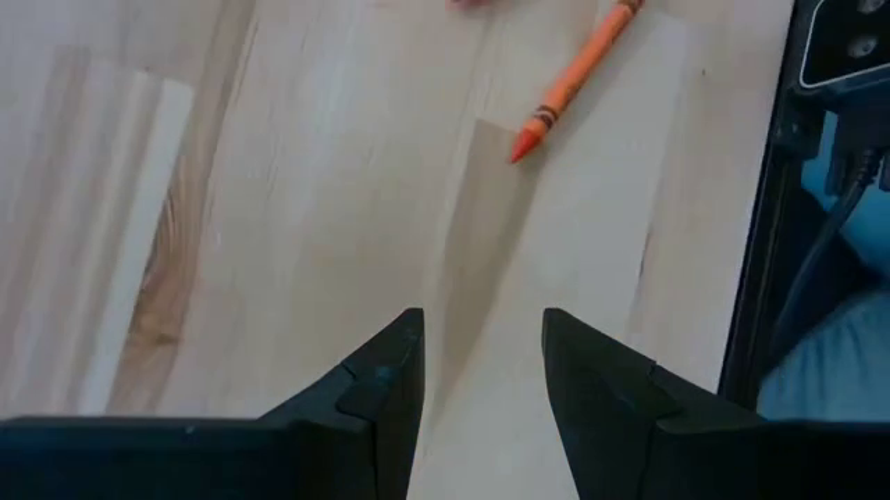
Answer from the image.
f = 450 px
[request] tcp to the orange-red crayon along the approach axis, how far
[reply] I'd say 8.5 cm.
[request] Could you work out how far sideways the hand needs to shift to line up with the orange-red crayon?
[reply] From here, 3.4 cm right.
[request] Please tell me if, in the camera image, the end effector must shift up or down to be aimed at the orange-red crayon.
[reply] Up, as the camera sees it.
